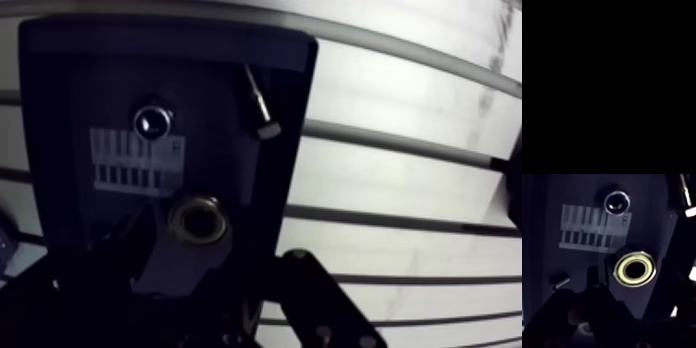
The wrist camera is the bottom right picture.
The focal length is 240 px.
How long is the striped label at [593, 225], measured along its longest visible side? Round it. 2 in end to end.
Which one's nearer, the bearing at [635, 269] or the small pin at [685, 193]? Pretty sure it's the small pin.
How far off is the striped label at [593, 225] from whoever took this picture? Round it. The striped label at [593, 225] sits about 7 in away.
